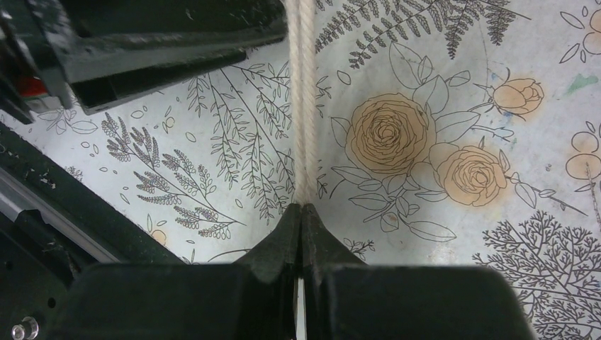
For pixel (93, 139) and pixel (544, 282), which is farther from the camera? Pixel (93, 139)
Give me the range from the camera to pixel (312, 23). Around 6.1 in
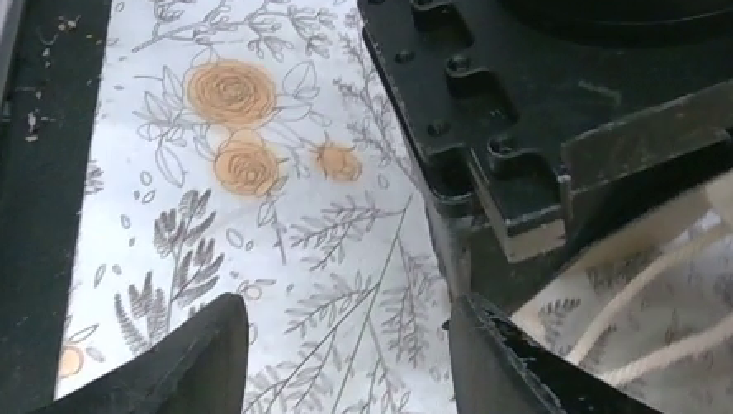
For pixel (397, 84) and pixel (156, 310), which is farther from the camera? Pixel (156, 310)
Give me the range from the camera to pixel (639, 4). Around 4.1 in
